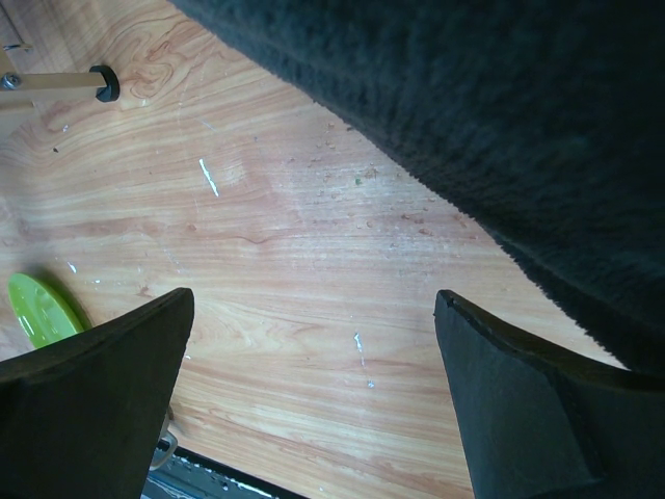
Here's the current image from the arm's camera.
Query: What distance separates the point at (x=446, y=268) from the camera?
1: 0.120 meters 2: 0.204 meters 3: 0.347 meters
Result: 2
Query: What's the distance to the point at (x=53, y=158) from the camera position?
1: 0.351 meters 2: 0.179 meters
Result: 1
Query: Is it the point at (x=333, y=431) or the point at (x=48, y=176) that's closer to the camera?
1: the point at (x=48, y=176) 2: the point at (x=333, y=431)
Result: 2
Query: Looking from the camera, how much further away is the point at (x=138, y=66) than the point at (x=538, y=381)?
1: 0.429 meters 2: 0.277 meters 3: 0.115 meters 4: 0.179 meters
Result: 4
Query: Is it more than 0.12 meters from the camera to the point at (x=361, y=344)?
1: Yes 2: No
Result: 1
